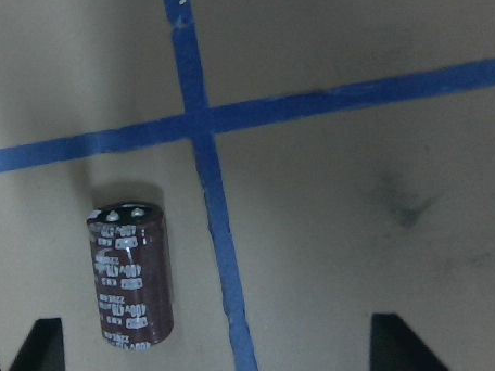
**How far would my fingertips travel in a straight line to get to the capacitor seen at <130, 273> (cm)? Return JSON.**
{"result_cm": 4.1}

